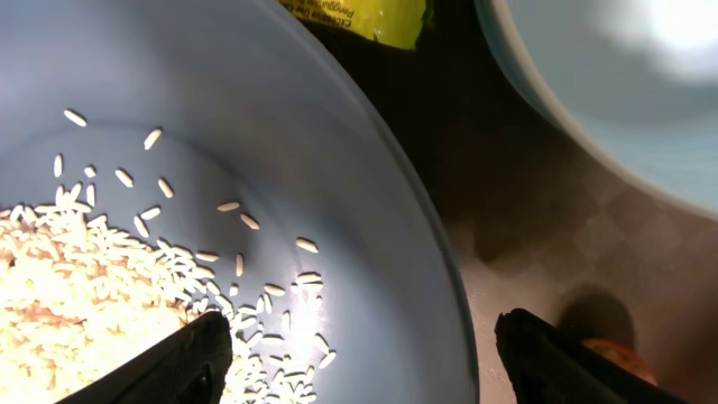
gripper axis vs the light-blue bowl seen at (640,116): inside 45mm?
No
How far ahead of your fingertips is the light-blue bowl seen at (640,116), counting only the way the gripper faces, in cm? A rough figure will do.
The forward offset of the light-blue bowl seen at (640,116) from the gripper's fingertips along the tool axis is 3cm.
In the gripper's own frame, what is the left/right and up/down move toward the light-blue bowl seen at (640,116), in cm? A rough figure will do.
The in-plane displacement from the gripper axis to the light-blue bowl seen at (640,116) amounts to 8cm to the right and 5cm up.
